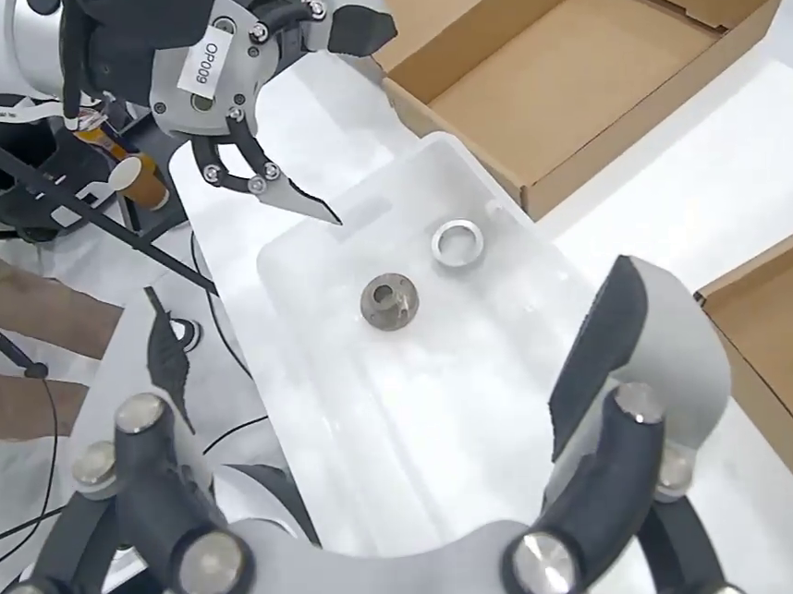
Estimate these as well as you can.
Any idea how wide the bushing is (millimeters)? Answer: ~55 mm
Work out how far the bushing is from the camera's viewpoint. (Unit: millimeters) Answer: ~406 mm
